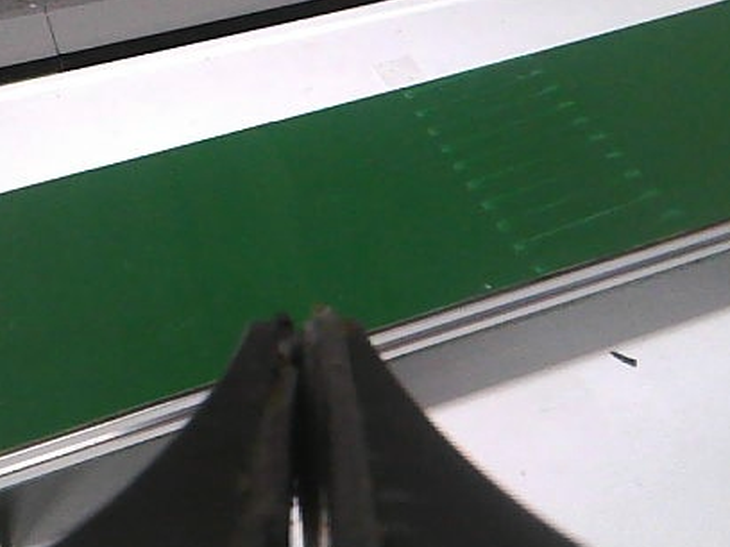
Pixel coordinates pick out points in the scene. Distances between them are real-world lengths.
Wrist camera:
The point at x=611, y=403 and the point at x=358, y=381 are 35.0 cm apart.
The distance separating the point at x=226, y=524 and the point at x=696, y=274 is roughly 44.6 cm.
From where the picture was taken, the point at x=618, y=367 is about 44.1 cm away.
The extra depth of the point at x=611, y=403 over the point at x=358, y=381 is 32.8 cm.
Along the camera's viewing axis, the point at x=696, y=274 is 47.8 cm out.
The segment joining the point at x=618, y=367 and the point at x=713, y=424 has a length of 4.6 cm.
